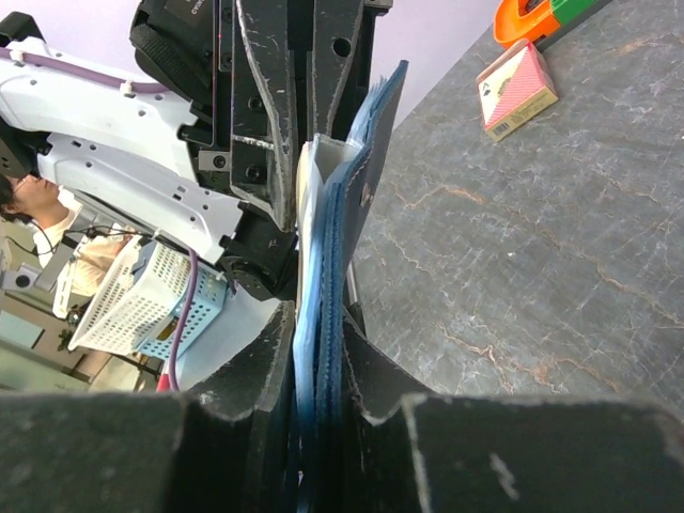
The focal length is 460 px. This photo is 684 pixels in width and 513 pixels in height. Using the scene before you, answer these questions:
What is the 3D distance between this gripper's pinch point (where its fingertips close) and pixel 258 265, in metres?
0.337

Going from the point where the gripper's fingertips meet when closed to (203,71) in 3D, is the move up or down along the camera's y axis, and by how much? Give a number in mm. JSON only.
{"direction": "up", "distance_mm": 128}

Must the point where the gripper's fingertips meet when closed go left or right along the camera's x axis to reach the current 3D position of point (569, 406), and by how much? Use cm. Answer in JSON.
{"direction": "right", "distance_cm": 2.7}

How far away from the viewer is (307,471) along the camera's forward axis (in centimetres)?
9.4

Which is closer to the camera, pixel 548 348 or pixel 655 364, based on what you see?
pixel 655 364

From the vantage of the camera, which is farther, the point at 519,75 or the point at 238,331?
the point at 238,331

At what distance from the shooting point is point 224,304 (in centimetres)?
87.8

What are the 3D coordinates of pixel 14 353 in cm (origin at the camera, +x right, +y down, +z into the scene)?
(-334.2, 98.6, 448.8)

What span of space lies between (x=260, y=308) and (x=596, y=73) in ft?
1.753

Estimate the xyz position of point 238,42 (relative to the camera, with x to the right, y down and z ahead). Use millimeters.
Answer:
(-44, -90, 192)

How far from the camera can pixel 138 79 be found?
0.345 m

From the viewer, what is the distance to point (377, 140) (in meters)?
0.138

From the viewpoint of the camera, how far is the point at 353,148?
0.404 ft

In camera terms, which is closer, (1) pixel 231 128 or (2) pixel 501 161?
(1) pixel 231 128

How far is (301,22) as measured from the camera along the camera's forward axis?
0.606 feet

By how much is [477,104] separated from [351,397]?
1.722ft

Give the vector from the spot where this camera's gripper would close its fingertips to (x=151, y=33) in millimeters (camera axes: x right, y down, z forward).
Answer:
(-99, -145, 108)

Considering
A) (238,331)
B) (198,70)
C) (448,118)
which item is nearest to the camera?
(198,70)

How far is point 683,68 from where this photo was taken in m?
0.336

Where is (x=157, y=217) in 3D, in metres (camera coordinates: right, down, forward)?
(-0.189, -0.040, 0.461)

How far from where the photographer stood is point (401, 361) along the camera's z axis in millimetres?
404

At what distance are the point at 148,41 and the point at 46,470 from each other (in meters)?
0.285

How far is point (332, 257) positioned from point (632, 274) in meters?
0.250

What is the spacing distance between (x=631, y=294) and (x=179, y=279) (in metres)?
0.732

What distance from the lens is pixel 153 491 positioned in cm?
3.1

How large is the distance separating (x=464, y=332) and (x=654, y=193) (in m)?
0.156

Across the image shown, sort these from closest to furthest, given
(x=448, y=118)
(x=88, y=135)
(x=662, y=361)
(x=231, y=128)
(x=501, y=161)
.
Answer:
(x=231, y=128), (x=662, y=361), (x=88, y=135), (x=501, y=161), (x=448, y=118)
